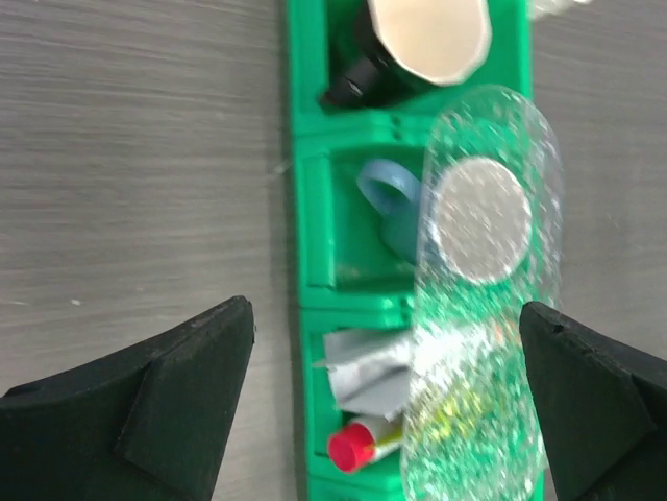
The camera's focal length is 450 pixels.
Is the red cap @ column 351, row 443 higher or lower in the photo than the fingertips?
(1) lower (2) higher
(1) lower

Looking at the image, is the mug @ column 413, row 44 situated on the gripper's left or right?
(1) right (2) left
(1) right

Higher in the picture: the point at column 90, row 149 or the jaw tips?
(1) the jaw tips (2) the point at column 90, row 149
(2) the point at column 90, row 149

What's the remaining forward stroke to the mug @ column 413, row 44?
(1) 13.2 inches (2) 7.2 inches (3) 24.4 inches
(2) 7.2 inches

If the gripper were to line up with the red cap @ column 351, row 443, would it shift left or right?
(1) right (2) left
(2) left

